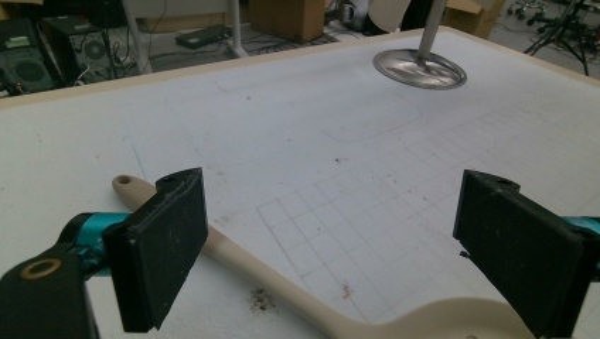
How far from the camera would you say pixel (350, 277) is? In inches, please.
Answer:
8.4 in
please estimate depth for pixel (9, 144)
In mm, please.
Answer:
295 mm
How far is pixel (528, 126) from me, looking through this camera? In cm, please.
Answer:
38.4 cm
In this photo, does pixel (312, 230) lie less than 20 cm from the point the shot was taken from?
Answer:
no
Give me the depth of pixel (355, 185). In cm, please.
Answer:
28.2 cm
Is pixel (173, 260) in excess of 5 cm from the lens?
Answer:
yes
